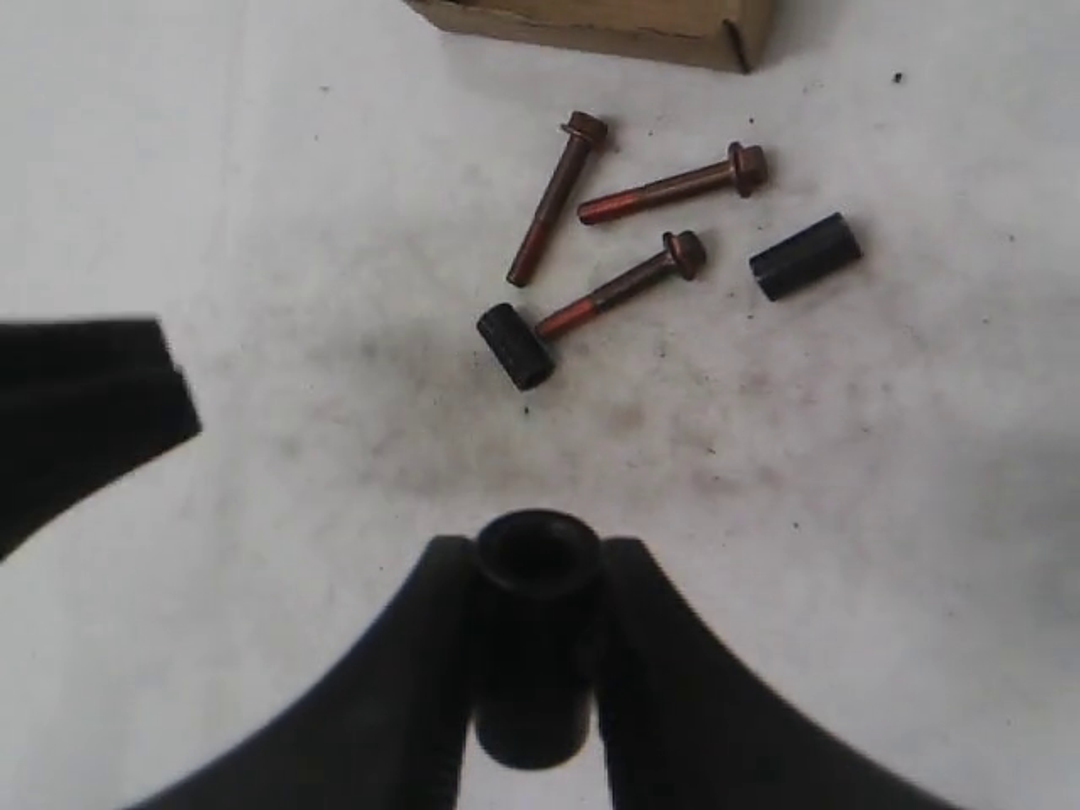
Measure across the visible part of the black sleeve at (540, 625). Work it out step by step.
Actual size ≈ 3.8 cm
Opposite edges: (540, 510), (540, 768)
Size in the image = 768 − 510 = 258 px
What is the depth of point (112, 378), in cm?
21.3
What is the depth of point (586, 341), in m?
0.333
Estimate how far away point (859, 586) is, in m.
0.284
